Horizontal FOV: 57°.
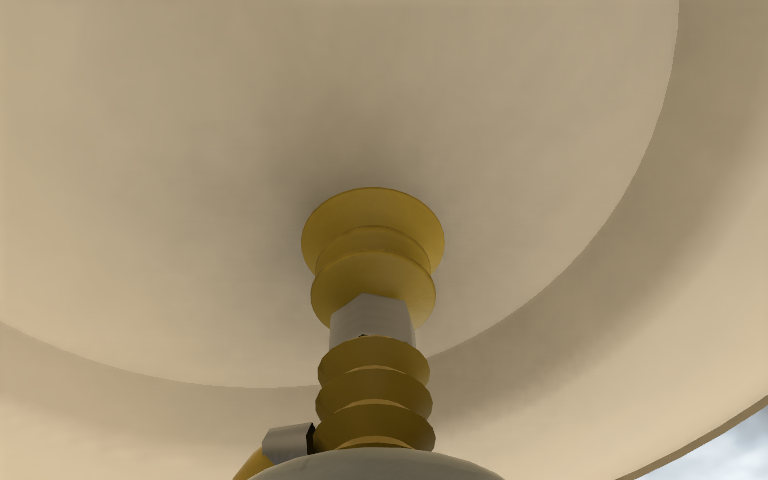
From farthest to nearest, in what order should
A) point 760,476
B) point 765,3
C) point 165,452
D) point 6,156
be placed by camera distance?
point 760,476
point 165,452
point 6,156
point 765,3

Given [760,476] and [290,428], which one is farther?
[760,476]

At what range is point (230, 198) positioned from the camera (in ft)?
0.386

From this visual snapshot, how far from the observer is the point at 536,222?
4.78 inches

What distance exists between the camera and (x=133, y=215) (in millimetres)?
120

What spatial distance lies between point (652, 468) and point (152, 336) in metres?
0.103

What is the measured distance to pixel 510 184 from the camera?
0.116 metres

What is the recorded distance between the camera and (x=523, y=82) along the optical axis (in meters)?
0.105

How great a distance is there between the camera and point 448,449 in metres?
0.145

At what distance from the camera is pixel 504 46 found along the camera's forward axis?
0.101 m

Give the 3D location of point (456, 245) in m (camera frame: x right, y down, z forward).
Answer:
(0.013, 0.001, 0.124)

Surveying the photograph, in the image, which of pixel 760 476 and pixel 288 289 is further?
pixel 760 476

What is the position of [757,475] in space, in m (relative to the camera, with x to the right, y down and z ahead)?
(0.328, 0.207, 0.628)

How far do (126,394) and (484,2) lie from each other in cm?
10.2

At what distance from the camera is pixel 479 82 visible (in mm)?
105

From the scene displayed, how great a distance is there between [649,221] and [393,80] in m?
0.048

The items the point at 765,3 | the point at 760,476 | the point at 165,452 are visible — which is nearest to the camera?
the point at 765,3

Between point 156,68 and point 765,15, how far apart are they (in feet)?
0.270

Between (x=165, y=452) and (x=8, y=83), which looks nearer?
(x=8, y=83)

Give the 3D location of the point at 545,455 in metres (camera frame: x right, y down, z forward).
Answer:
(0.033, 0.044, 0.145)

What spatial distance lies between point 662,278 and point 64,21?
99 mm

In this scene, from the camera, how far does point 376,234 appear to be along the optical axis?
112 millimetres

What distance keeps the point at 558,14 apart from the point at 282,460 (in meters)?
0.070
